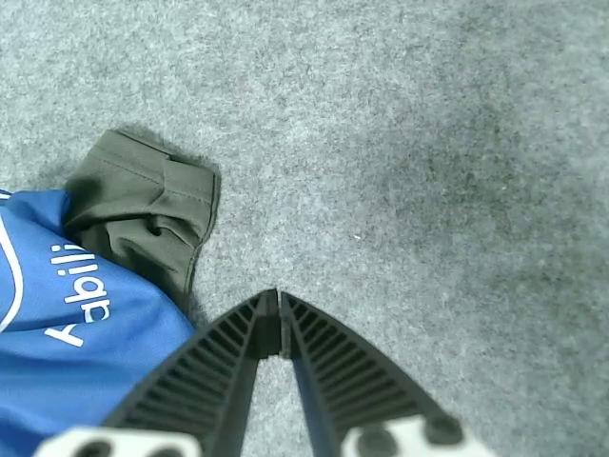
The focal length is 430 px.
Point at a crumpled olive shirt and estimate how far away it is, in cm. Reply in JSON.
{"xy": [147, 210], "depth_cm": 22.2}
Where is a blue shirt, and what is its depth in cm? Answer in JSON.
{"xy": [77, 344], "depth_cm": 20.2}
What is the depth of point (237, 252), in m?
0.231
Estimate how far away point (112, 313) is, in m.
0.213
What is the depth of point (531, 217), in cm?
20.5
